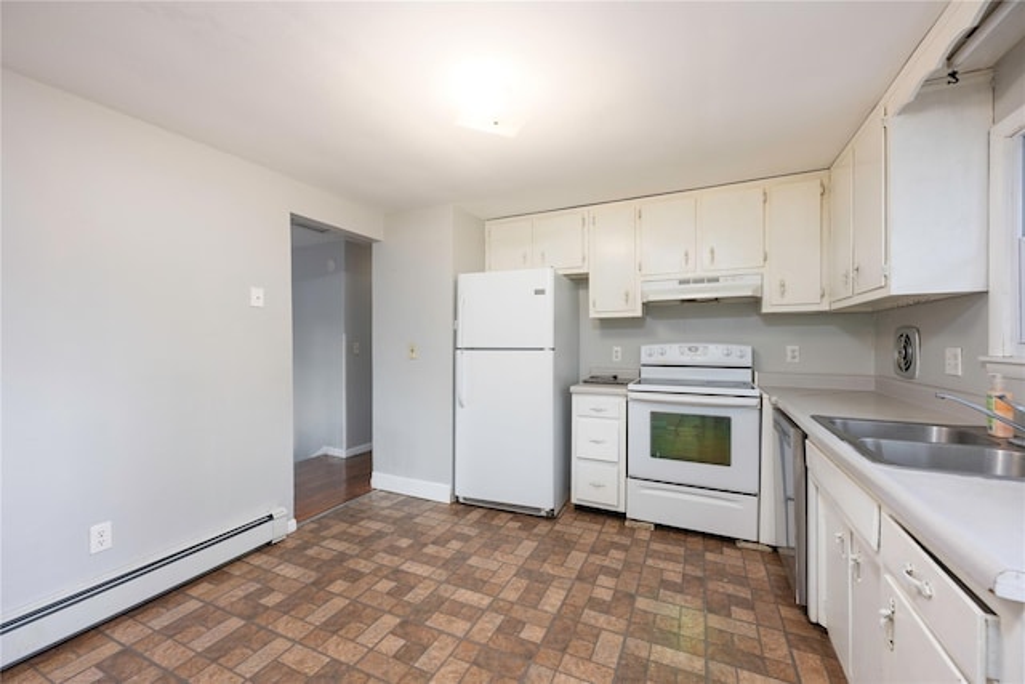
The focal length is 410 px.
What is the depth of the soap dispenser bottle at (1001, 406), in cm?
136.0
